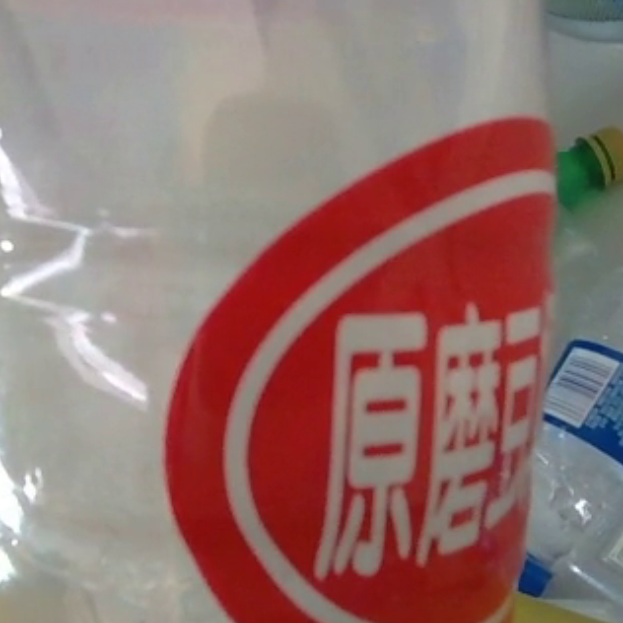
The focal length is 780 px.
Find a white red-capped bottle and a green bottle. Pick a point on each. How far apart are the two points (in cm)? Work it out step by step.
White red-capped bottle: at (247, 152), depth ≈ 5.1 cm
Green bottle: at (602, 158), depth ≈ 42.3 cm
Difference in the image plane ≈ 22.2 cm
Depth difference = 42.3 − 5.1 = 37.2 cm
Total distance = √(difference in the image plane² + depth difference²) = √(22.2² + 37.2²) = 43.3 cm
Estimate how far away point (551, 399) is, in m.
0.34
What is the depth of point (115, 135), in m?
0.05
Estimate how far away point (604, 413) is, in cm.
32.0
